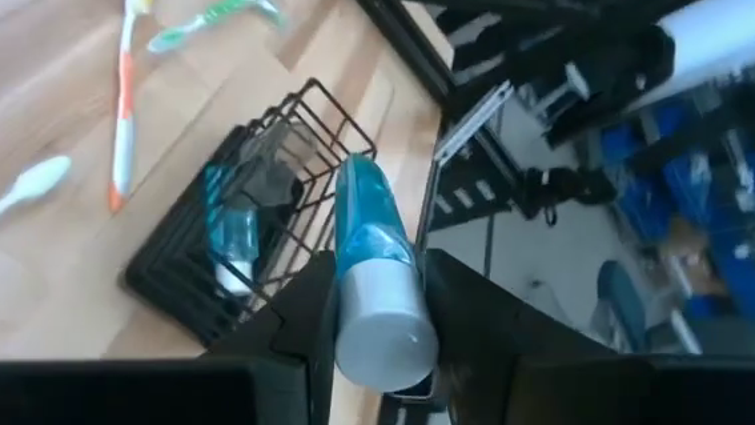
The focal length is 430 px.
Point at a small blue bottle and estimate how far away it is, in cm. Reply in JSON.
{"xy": [386, 341], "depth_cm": 8.4}
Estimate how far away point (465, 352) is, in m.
0.076
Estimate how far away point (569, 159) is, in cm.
401.3
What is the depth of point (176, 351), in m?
0.272
